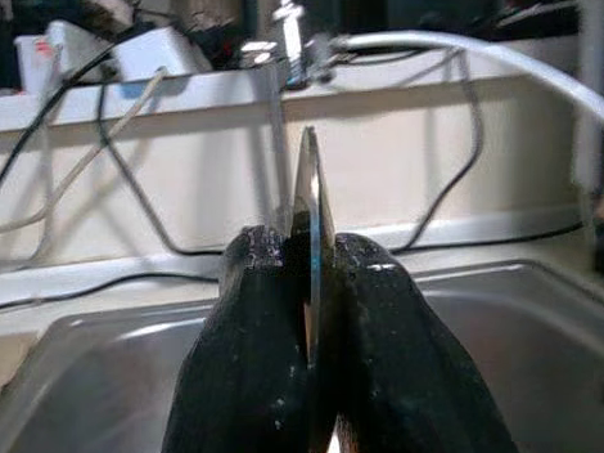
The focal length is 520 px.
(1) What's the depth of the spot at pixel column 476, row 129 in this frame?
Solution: The depth of the spot at pixel column 476, row 129 is 24.4 inches.
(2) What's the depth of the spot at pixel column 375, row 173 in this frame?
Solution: The depth of the spot at pixel column 375, row 173 is 24.4 inches.
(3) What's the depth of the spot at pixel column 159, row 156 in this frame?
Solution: The depth of the spot at pixel column 159, row 156 is 22.8 inches.
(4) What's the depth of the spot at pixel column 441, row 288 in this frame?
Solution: The depth of the spot at pixel column 441, row 288 is 21.6 inches.
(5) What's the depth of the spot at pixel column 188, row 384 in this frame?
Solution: The depth of the spot at pixel column 188, row 384 is 2.5 inches.
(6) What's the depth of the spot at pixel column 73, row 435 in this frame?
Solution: The depth of the spot at pixel column 73, row 435 is 17.7 inches.
